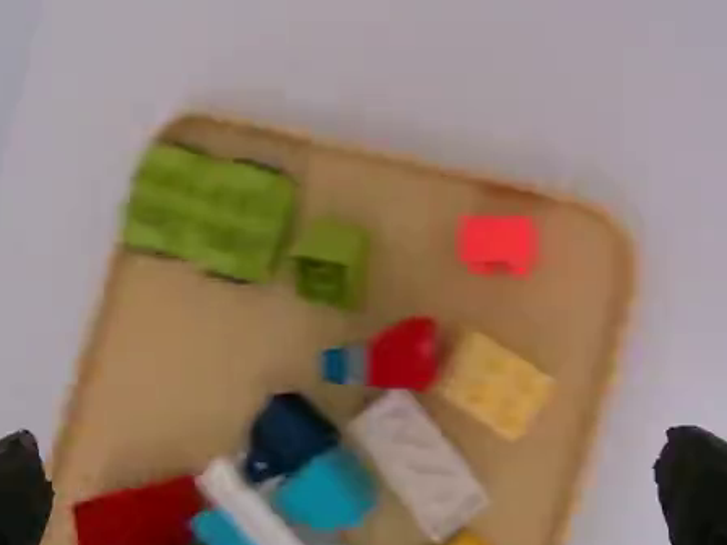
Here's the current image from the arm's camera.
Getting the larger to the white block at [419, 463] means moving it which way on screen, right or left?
Right
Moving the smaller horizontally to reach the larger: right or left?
Left
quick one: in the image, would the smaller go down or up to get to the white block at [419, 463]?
Down
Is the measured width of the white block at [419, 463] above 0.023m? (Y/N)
Y
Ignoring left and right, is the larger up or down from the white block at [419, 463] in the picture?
Up
